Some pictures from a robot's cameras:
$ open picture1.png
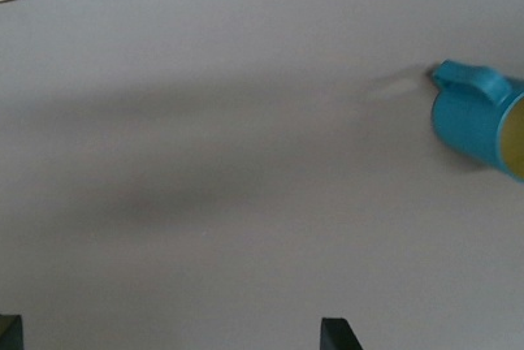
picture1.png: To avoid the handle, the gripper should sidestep left.
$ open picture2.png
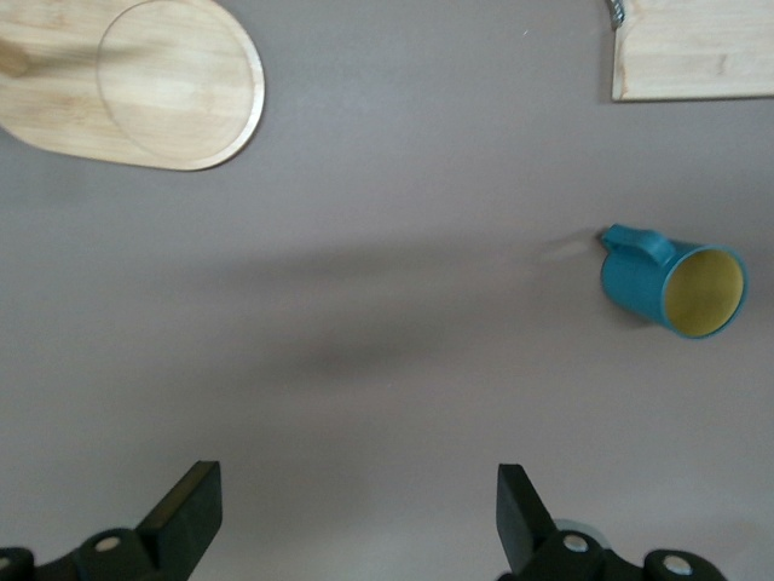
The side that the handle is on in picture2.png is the right.
